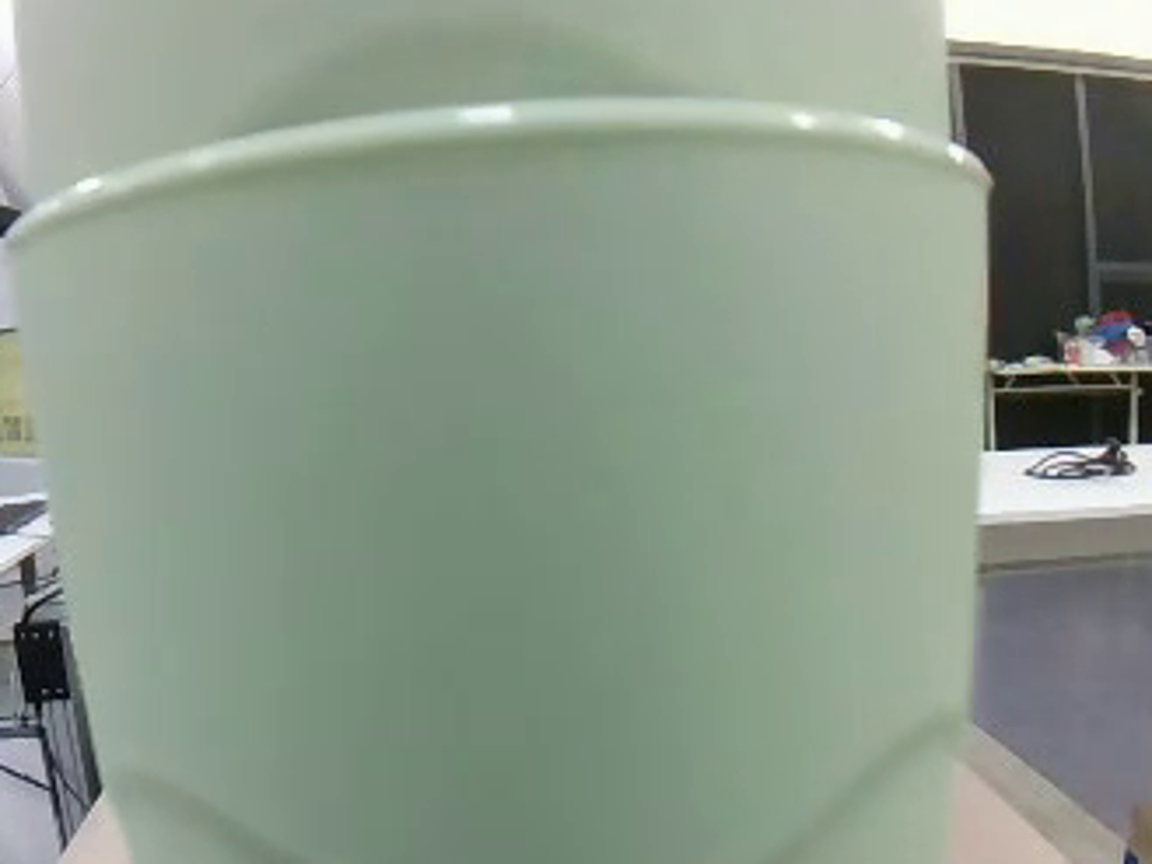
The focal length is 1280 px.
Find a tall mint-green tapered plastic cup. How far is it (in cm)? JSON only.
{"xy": [512, 452], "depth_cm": 6.4}
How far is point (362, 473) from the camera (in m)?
0.065
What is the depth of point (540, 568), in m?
0.065
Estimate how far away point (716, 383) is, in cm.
6.4
